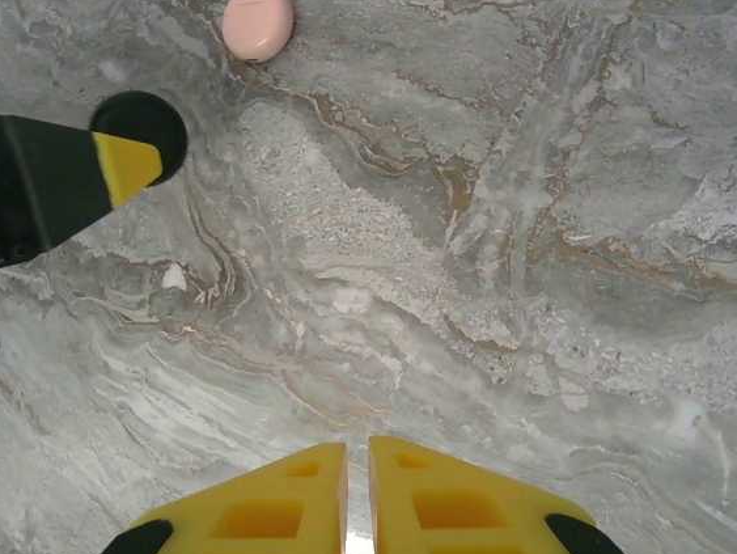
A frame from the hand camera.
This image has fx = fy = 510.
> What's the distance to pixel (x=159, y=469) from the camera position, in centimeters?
Maybe 33.6 centimeters.
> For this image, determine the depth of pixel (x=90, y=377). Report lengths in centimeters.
Around 36.6 centimeters.
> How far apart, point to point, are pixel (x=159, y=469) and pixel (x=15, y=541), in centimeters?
Looks like 15.7 centimeters.
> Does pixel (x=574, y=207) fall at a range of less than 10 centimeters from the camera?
No
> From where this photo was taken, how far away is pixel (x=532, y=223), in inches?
It's about 10.3 inches away.
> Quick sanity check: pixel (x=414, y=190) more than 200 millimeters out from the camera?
Yes
